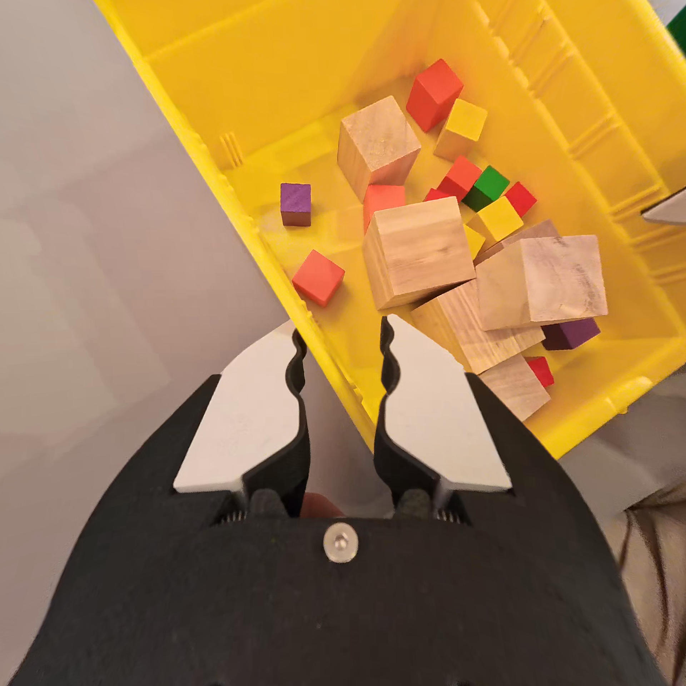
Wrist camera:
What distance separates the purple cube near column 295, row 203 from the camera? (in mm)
193mm

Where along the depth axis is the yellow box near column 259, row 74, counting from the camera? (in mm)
168mm

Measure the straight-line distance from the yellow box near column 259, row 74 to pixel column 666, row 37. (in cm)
20.2cm

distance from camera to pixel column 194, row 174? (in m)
0.213m

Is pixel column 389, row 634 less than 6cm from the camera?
yes

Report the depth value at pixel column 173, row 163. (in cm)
21.2cm

